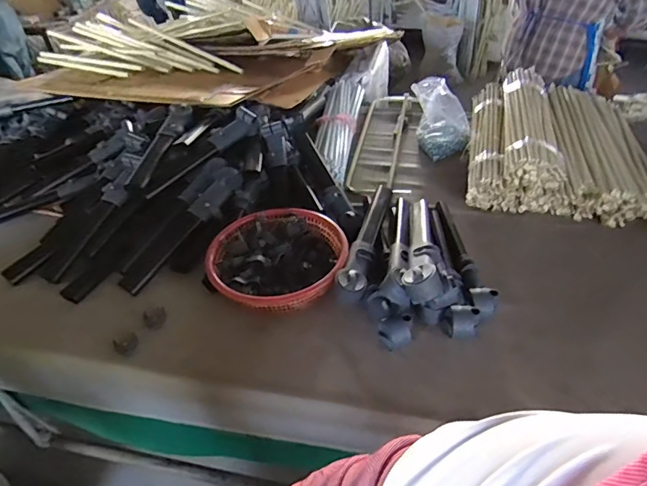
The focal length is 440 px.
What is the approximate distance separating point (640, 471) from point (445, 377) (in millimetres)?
699

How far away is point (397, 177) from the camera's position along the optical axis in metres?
1.376

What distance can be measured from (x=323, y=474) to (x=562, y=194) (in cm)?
105.9

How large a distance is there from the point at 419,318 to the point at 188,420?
54.1cm

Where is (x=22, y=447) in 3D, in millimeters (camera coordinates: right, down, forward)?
(-912, 625, 1433)

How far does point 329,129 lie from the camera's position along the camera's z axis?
4.767ft

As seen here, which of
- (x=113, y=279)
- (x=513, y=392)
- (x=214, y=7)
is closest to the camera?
(x=513, y=392)

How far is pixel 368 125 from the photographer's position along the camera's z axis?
64.20 inches

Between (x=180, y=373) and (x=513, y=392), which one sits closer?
(x=513, y=392)

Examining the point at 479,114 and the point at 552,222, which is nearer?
the point at 552,222

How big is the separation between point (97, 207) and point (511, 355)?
3.572 ft

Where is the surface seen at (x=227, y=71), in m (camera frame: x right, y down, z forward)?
(-0.369, -0.671, 1.761)

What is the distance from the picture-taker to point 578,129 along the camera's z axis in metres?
1.333

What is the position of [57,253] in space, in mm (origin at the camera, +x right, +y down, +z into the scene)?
(-653, 26, 1155)

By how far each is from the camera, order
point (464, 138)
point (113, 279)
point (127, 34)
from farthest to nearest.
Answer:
1. point (127, 34)
2. point (464, 138)
3. point (113, 279)

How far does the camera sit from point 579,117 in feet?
4.584

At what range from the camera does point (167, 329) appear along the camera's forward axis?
971 mm

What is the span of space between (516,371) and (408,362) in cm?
21.2

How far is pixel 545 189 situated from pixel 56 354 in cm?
121.3

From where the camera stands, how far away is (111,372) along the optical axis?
931 mm

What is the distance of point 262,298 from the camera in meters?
0.913

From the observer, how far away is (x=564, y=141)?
126.2 centimetres

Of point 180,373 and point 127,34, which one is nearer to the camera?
point 180,373
